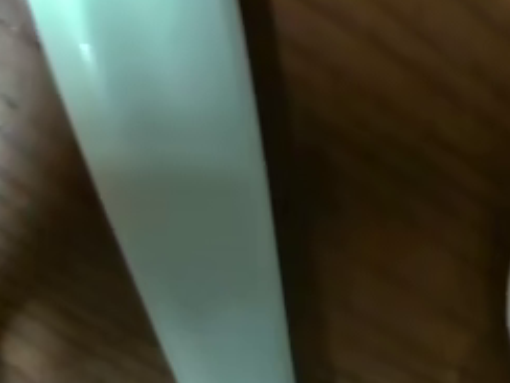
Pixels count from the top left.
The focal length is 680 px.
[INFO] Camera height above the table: 3.2 inches.
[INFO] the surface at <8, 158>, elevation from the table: 0.0 inches.
